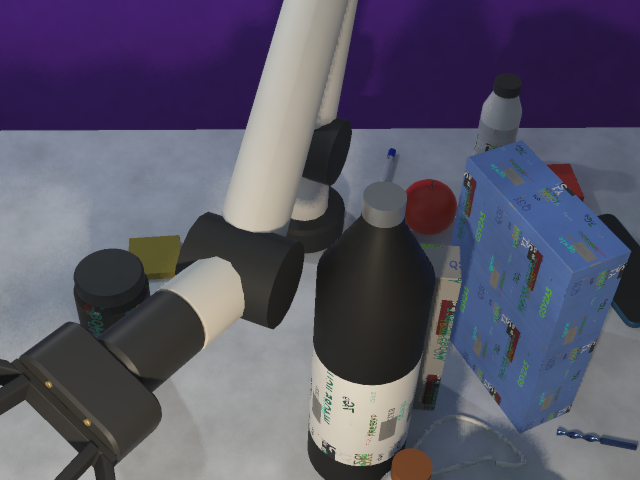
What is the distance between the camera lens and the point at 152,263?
1014mm

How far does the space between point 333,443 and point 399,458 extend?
3.94 inches

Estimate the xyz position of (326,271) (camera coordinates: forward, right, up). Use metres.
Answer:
(0.696, 0.005, -0.023)

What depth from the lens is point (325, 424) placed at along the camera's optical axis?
0.80 meters

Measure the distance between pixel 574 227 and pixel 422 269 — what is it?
0.16 meters

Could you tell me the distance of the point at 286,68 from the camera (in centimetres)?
76.1

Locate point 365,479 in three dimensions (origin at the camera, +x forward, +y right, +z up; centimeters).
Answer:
(83.3, 3.9, -20.7)

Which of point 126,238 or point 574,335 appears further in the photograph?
point 126,238

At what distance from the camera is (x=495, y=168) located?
818mm

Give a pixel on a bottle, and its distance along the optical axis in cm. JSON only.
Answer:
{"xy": [500, 114], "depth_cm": 107.4}

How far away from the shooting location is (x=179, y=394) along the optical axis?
35.80 inches

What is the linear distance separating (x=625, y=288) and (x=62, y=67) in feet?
2.59

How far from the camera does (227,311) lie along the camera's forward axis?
679mm

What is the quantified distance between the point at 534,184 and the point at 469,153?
374mm

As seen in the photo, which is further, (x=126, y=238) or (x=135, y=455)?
(x=126, y=238)

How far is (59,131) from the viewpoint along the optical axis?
3.853ft

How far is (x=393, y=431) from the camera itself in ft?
2.60

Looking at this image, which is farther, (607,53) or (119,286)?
(607,53)
